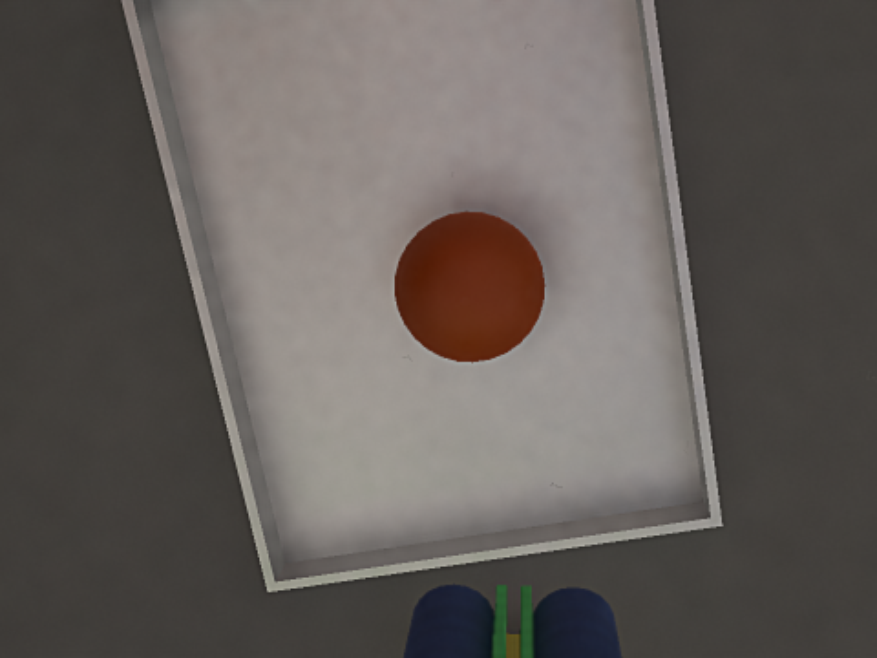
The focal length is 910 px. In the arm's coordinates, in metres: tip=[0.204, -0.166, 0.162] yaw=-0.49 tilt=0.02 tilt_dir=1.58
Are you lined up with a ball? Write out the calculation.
Ball: at (470, 287)
Where the gripper would land: (522, 350)
Offset right in the picture ≈ -0.012 m
Offset up in the picture ≈ 0.025 m
Picture right, in the arm's axes = (cos(yaw), sin(yaw)) = (cos(-0.49), sin(-0.49)) = (0.882, -0.471)
Picture up, in the arm's axes = (-sin(yaw), cos(yaw)) = (0.471, 0.882)
Move = offset right * picture right + offset up * picture up = -0.012 * (0.882, -0.471) + 0.025 * (0.471, 0.882) = (0.001, 0.028) m
Target = tip + move = (0.204, -0.166) + (0.001, 0.028) = (0.205, -0.138) m
Distance to move = sqrt(0.001^2 + 0.028^2) = 0.028 m
Lined up (within 0.02 m)? 0.028 >= 0.02, so no
